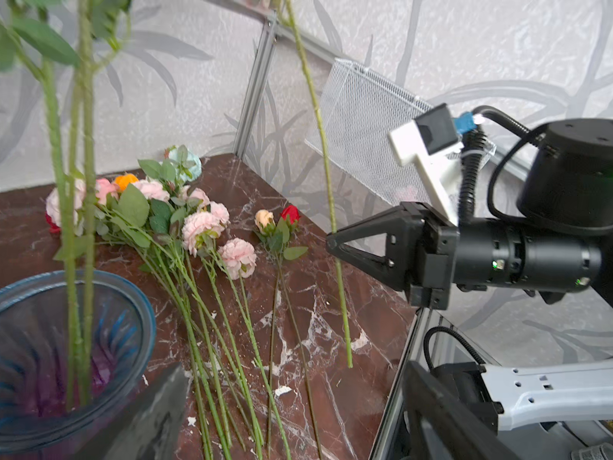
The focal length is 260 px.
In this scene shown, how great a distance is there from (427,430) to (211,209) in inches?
20.40

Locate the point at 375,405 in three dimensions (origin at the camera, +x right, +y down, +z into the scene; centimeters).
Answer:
(11.7, 28.1, 44.8)

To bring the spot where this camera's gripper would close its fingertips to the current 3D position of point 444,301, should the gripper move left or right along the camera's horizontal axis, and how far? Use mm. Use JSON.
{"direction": "right", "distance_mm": 113}

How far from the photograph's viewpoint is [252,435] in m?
0.340

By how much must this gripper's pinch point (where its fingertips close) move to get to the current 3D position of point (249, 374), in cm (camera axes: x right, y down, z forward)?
(-8.3, 15.7, 29.9)

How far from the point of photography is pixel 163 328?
386mm

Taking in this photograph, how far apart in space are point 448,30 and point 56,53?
63.4 centimetres

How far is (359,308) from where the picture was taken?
23.38 inches

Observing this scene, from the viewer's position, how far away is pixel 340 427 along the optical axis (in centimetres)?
39.9

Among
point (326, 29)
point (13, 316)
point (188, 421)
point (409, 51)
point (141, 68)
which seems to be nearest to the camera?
point (13, 316)

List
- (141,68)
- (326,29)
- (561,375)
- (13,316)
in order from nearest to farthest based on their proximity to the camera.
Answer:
(13,316), (561,375), (141,68), (326,29)

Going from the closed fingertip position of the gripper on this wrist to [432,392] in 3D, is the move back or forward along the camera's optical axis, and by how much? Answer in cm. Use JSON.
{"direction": "back", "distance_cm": 1.8}

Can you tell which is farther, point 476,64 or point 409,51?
point 409,51

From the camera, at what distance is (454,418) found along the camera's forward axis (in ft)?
0.221

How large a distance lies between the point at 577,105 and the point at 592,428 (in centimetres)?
59.8

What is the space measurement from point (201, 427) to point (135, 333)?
218 millimetres

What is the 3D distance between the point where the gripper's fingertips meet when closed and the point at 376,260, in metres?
0.171

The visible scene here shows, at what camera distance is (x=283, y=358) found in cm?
43.4

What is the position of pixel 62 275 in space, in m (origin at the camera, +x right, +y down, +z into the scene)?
(-0.170, 0.030, 0.171)

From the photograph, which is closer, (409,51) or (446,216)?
(446,216)

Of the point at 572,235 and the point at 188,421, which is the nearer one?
the point at 572,235

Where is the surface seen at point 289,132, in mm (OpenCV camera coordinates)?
(-52, -277, 777)

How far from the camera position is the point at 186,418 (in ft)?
1.060

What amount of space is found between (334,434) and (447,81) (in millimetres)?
645

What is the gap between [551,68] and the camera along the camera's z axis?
0.468 m

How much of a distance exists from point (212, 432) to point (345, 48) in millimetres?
752

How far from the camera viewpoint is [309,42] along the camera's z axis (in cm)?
64.3
